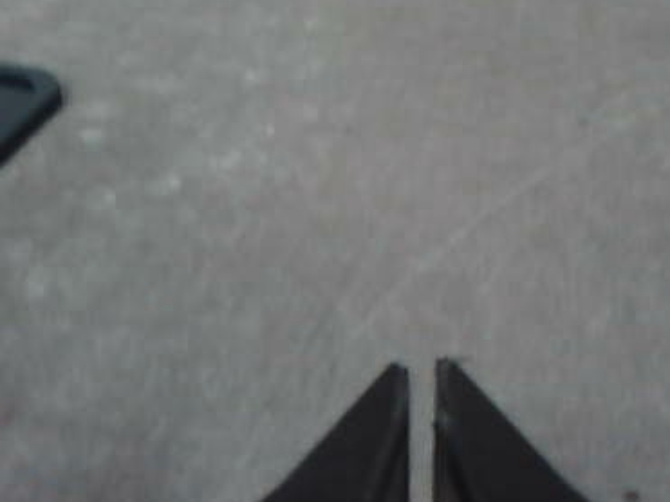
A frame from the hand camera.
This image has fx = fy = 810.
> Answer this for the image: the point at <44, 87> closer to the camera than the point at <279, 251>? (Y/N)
N
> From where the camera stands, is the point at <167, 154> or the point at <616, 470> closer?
The point at <616, 470> is the nearer one.
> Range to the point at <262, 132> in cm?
It's about 41.5 centimeters away.
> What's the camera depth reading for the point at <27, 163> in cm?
Maybe 38.2 centimeters.
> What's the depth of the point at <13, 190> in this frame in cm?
The camera is 36.6 centimeters from the point at <13, 190>.
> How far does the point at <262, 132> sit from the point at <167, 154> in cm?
About 4.9 centimeters, straight-line.
